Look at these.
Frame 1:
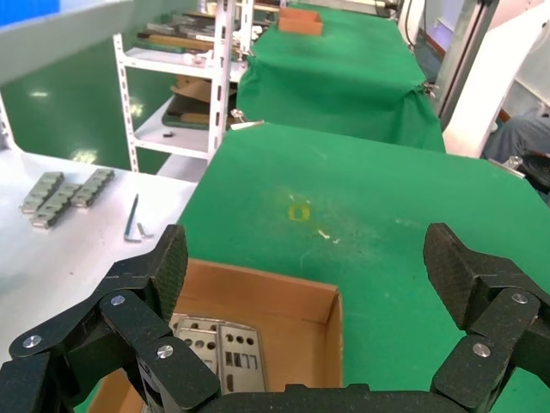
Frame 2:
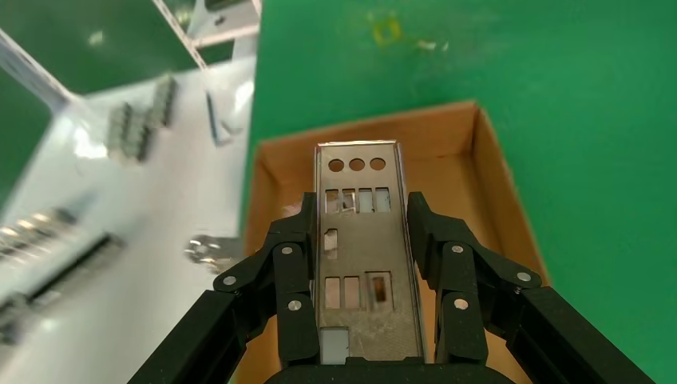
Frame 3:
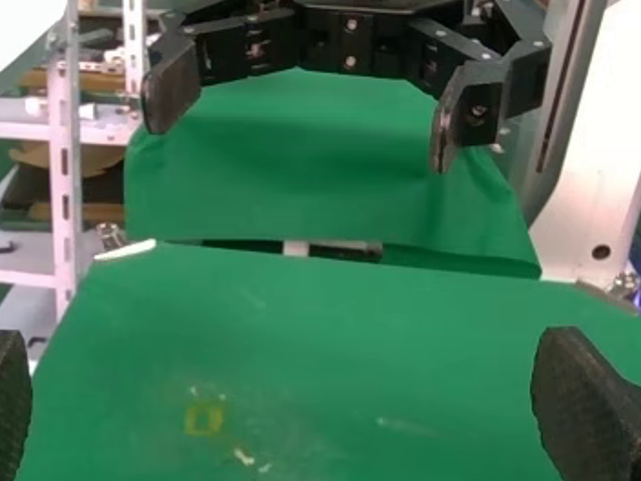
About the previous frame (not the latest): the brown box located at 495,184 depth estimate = 0.3 metres.
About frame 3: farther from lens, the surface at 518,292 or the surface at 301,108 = The surface at 301,108.
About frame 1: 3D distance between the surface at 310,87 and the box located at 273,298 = 1.0 metres.
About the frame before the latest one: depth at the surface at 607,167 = 0.3 metres.
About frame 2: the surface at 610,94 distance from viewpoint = 0.3 metres.
